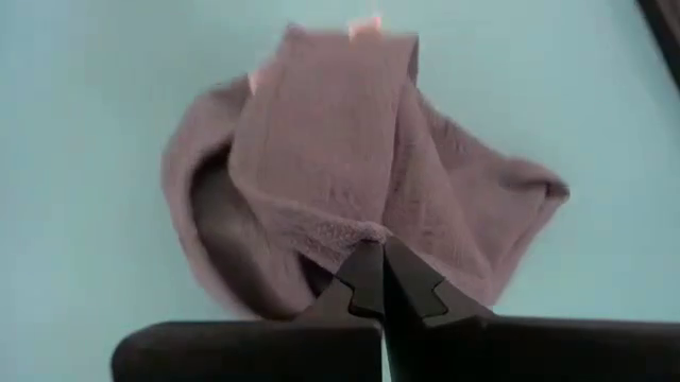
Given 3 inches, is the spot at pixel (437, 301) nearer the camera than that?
yes
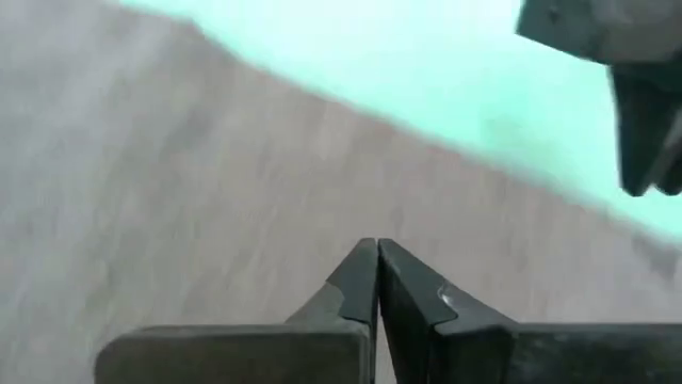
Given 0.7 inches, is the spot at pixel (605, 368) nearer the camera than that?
no
